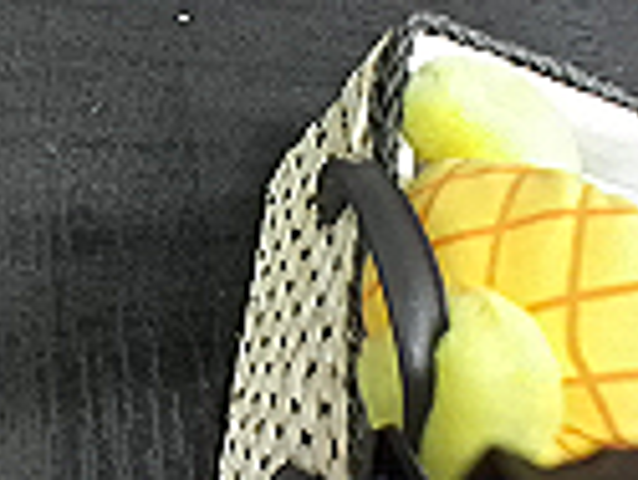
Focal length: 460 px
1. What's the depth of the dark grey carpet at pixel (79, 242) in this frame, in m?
Approximately 0.291 metres.
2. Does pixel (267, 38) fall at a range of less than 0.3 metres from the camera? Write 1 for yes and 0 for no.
0
